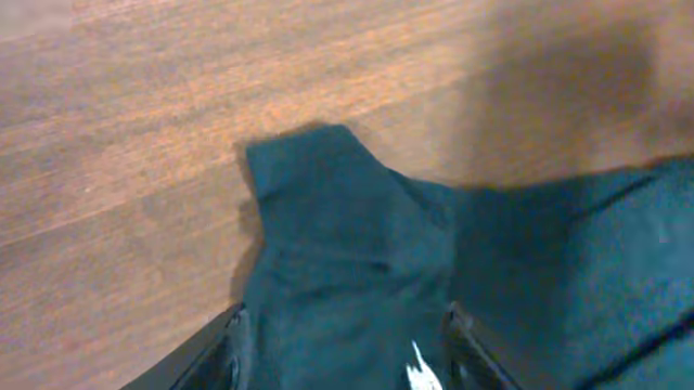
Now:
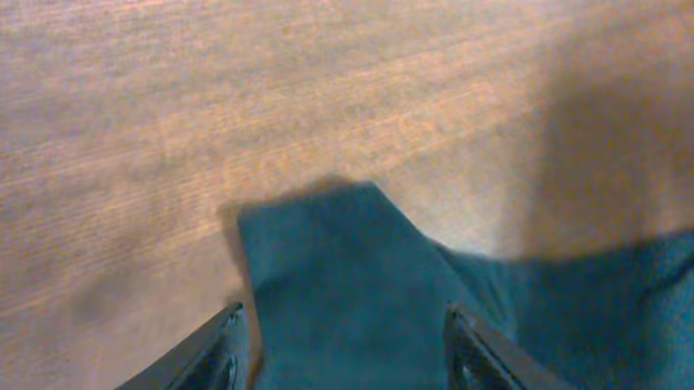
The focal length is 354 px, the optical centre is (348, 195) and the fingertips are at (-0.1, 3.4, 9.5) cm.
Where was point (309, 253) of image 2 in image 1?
[298, 175]
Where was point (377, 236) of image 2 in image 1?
[348, 166]
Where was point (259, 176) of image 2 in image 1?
[262, 121]
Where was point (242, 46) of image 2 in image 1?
[246, 24]
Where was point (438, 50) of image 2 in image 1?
[405, 21]
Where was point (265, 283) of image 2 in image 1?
[266, 194]
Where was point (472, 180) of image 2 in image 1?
[430, 124]
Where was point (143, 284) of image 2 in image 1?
[182, 195]
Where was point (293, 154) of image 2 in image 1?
[286, 105]
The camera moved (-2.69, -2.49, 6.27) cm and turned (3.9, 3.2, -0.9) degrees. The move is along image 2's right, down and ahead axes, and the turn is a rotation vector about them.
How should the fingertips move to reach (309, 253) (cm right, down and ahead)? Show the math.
In image 1: (298, 175)
Lens distortion: small
Without the rotation = (298, 175) rotated by (-3.9, -3.2, 0.9) degrees = (278, 198)
Shift in y = 198 - 253 = -55 px
Pixels from centre = 198 - 195 = 3 px
Depth = (focal length * move down - pixels from centre * move ahead) / shift = (354 * (-2.49) - 3 * 6.27) / (-55) = (-881.46 - 18.81) / (-55) = -900.27 / (-55) = 16.4 cm
Right of the camera = (x - centre x) * depth / focal length = (309 - 348) * 16.4 / 354 = -1.8 cm
Down from the camera = (y - centre y) * depth / focal length = (253 - 195) * 16.4 / 354 = 2.7 cm
Offset = (right, down, depth) - fingertips = (-1.8, 2.7, 16.4) - (-0.1, 3.4, 9.5) = (-1.7, -0.7, 6.9) cm
Would closing now pinch that exact spot? no
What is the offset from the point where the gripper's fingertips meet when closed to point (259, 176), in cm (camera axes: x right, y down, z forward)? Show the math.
In image 1: (262, 121)
Lens distortion: small
Without the rotation = (262, 121) rotated by (-3.9, -3.2, 0.9) degrees = (243, 143)
Shift in y = 143 - 176 = -33 px
Pixels from centre = 143 - 195 = -52 px
Depth = (focal length * move down - pixels from centre * move ahead) / shift = (354 * (-2.49) - (-52) * 6.27) / (-33) = (-881.46 - (-326.04)) / (-33) = -555.42 / (-33) = 16.8 cm
Right of the camera = (x - centre x) * depth / focal length = (259 - 348) * 16.8 / 354 = -4.2 cm
Down from the camera = (y - centre y) * depth / focal length = (176 - 195) * 16.8 / 354 = -0.9 cm
Offset = (right, down, depth) - fingertips = (-4.2, -0.9, 16.8) - (-0.1, 3.4, 9.5) = (-4.1, -4.3, 7.3) cm
Would closing now pinch that exact spot? no
